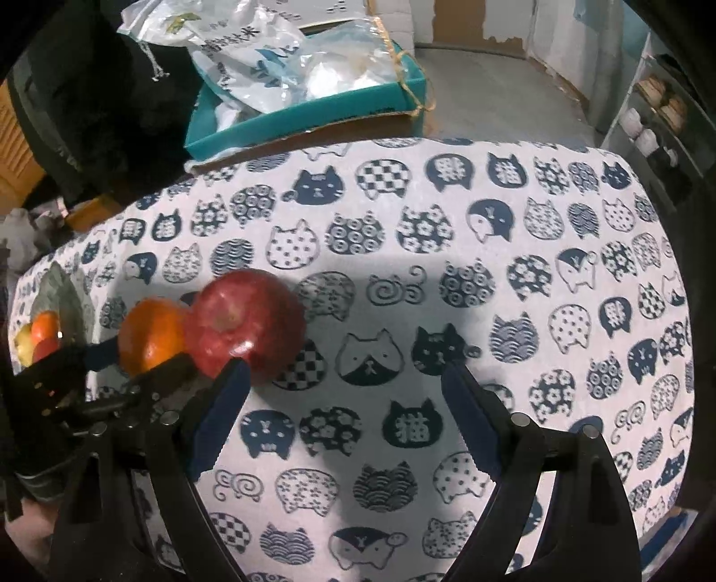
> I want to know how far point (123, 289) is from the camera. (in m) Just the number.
0.194
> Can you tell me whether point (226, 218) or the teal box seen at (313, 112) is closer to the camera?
point (226, 218)
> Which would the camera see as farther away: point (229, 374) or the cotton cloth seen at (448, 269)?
cotton cloth seen at (448, 269)
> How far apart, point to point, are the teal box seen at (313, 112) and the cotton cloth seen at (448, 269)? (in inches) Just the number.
10.6
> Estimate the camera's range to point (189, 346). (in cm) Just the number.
13.4
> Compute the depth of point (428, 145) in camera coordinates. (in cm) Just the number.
19.6
